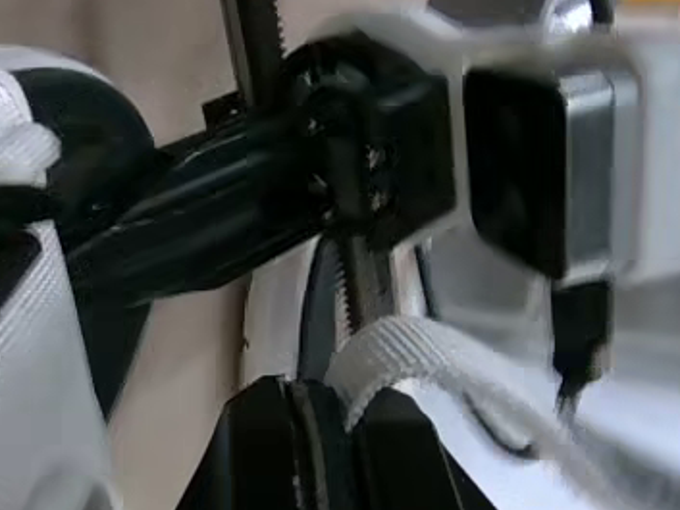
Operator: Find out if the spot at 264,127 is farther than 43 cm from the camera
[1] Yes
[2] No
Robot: 2
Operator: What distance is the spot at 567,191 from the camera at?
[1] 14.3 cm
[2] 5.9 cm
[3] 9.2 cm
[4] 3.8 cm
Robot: 1
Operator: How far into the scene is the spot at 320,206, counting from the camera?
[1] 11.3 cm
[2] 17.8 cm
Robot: 2
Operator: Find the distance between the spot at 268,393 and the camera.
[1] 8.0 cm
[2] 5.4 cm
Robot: 1
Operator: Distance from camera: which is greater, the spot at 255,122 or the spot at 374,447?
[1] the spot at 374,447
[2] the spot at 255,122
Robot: 2
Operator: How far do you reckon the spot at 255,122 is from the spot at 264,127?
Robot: 0.3 cm.
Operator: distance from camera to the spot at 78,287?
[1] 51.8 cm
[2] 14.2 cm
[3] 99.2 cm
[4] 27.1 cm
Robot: 2
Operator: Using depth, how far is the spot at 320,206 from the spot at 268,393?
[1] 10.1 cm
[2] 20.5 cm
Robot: 1
